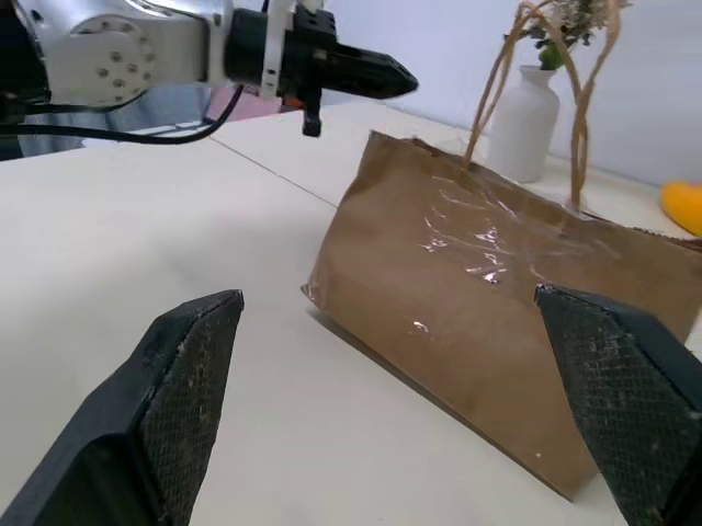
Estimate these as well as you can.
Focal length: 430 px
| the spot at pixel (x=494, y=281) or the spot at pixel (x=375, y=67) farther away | spot at pixel (x=375, y=67) |
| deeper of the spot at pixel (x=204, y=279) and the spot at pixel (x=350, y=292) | spot at pixel (x=204, y=279) |
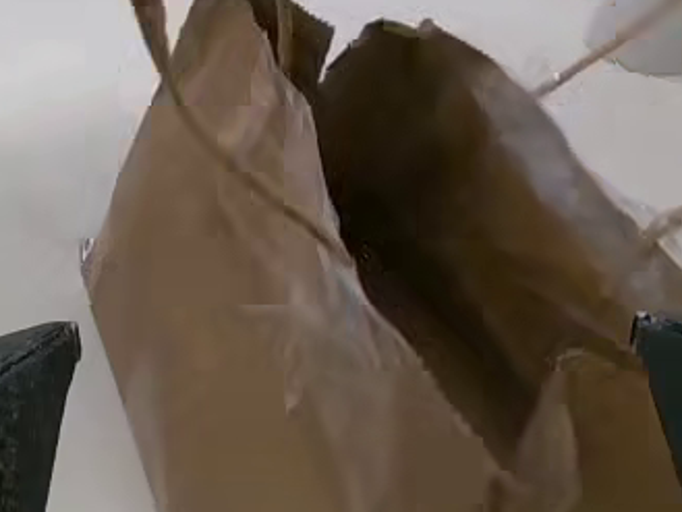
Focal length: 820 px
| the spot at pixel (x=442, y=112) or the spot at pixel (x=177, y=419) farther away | spot at pixel (x=442, y=112) |
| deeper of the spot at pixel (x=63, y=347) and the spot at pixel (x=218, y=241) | spot at pixel (x=218, y=241) |
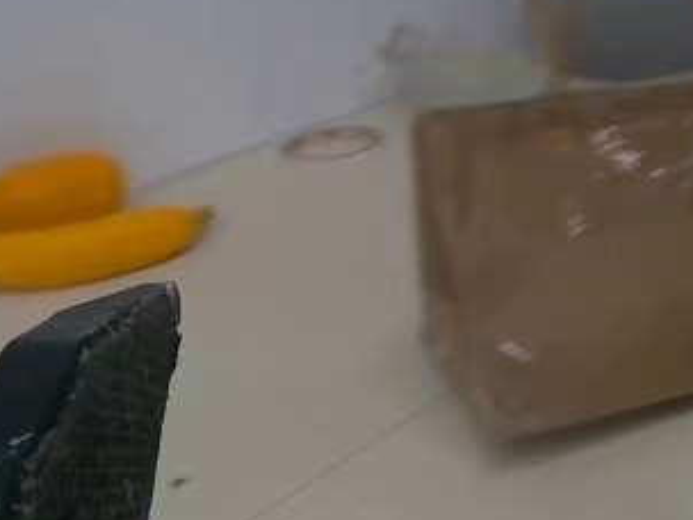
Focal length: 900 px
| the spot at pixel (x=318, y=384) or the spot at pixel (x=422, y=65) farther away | spot at pixel (x=422, y=65) |
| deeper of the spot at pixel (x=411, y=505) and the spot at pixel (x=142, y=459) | spot at pixel (x=411, y=505) |
